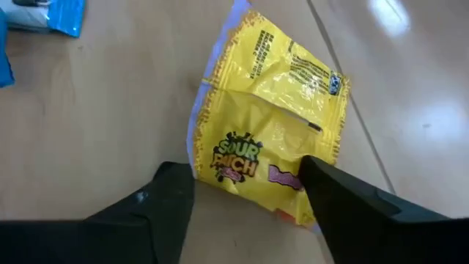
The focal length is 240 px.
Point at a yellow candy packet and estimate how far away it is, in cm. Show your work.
Location: (267, 116)
Opposite edges: (242, 196), (296, 42)
Size in pixels = sqrt((296 - 242)^2 + (196 - 42)^2) = 163 px
Real size: about 6.6 cm
Depth = focal length * real size / size in pixels = 240 * 6.6 / 163 = 9.7 cm
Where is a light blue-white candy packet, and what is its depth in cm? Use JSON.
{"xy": [41, 15], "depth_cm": 10.4}
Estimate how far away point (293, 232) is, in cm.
10.1
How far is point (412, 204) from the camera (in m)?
0.066
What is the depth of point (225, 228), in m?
0.098
